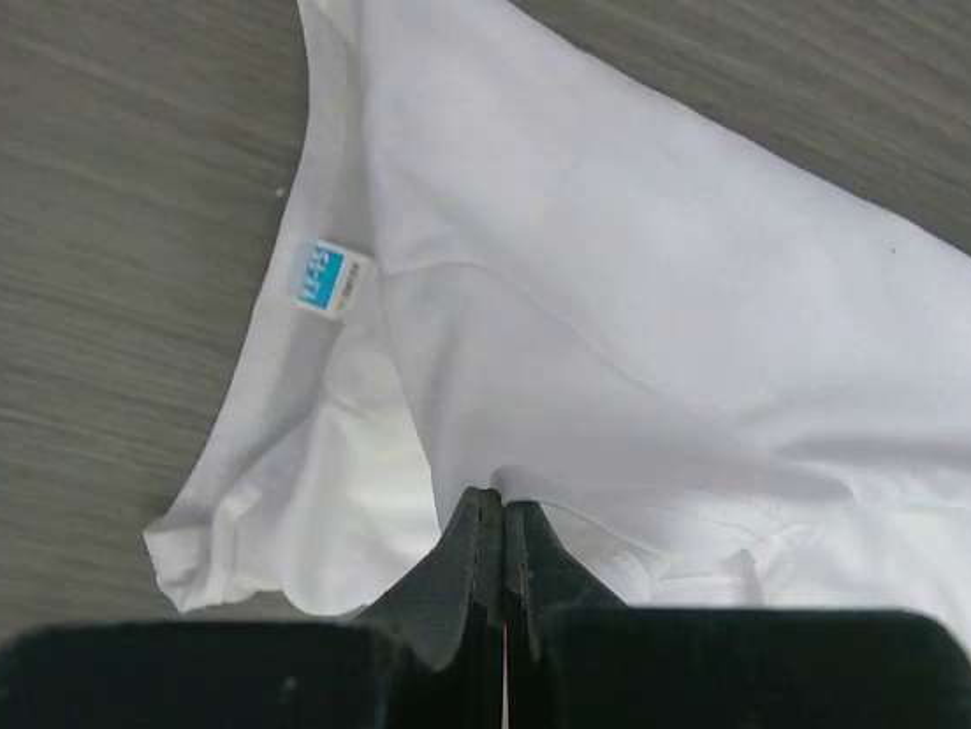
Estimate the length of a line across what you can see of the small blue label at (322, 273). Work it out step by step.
Actual size ≈ 1.9 cm
Edges: (310, 303), (332, 250)
Apparent size = √((332 − 310)² + (303 − 250)²) = 57 px
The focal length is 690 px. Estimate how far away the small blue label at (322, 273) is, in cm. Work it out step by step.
Depth = focal length × actual size ÷ apparent size = 690 × 1.9 ÷ 57 = 23.0 cm
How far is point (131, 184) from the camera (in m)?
0.215
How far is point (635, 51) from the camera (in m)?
0.231
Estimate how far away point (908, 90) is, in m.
0.253
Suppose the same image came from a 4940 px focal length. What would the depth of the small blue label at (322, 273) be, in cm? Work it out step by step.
Depth = focal length × actual size ÷ apparent size = 4940 × 1.9 ÷ 57 = 164.7 cm
